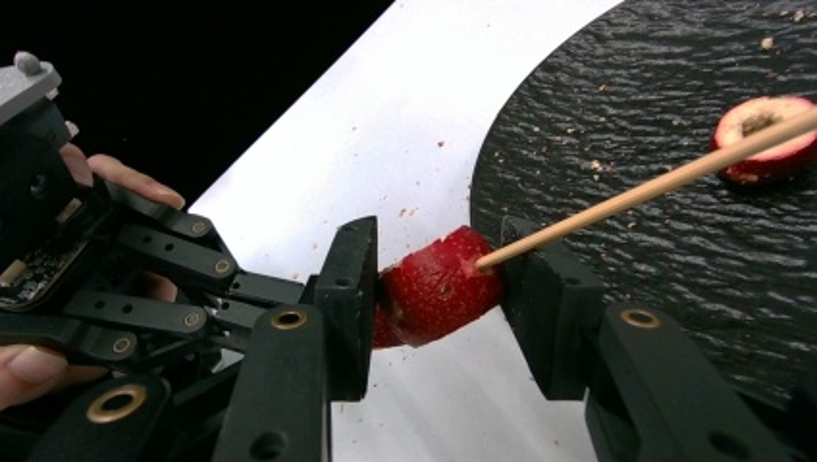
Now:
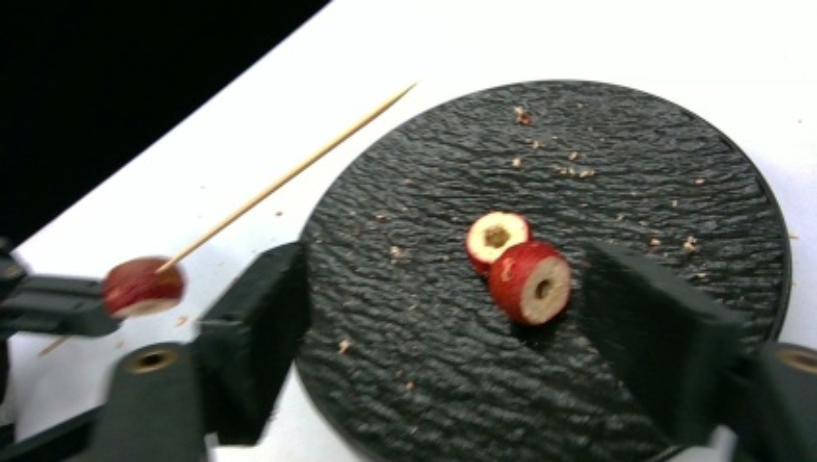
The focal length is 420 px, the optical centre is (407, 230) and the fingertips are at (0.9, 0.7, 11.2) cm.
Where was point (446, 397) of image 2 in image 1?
[703, 325]
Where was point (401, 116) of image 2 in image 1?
[583, 16]
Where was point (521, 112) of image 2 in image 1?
out of view
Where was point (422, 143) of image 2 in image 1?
[618, 43]
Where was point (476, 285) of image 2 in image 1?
[723, 196]
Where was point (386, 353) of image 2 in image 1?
[603, 275]
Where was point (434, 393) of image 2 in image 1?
[685, 321]
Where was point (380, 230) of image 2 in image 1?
[573, 144]
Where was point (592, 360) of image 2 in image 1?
out of view
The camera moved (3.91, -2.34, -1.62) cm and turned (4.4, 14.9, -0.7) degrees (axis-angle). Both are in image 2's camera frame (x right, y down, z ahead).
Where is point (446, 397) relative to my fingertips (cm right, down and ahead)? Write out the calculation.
Match in image 1: (703, 325)
Lens distortion: small
With the camera's turn undone = (703, 325) rotated by (-4.4, -14.9, 0.7) degrees = (565, 348)
Shift in x = 565 − 446 = 119 px
Pixels from centre = 565 − 407 = 158 px
Depth = (focal length × move right − pixels from centre × move ahead) / shift = (420 × 3.91 − 158 × (-1.62)) / 119 = (1642.2 − (-255.96)) / 119 = 1898.16 / 119 = 16.0 cm
Right of the camera = (x − centre x) × depth / focal length = (446 − 407) × 16.0 / 420 = 1.5 cm
Down from the camera = (y − centre y) × depth / focal length = (397 − 230) × 16.0 / 420 = 6.4 cm
From the fingertips = (right, down, depth) − fingertips = (1.5, 6.4, 16.0) − (0.9, 0.7, 11.2) = (0.6, 5.7, 4.8) cm
Would the fingertips close on that exact spot? no
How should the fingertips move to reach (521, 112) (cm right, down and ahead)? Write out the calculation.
Match in image 1: out of view, so can't triangulate
Depth ≈ 23.3 cm
Right of the camera = (x − centre x) × depth / focal length = (521 − 407) × 23.3 / 420 = 6.3 cm
Down from the camera = (y − centre y) × depth / focal length = (112 − 230) × 23.3 / 420 = -6.5 cm
From the fingertips = (right, down, depth) − fingertips = (6.3, -6.5, 23.3) − (0.9, 0.7, 11.2) = (5.4, -7.2, 12.1) cm
Would the fingertips close on that exact spot? no
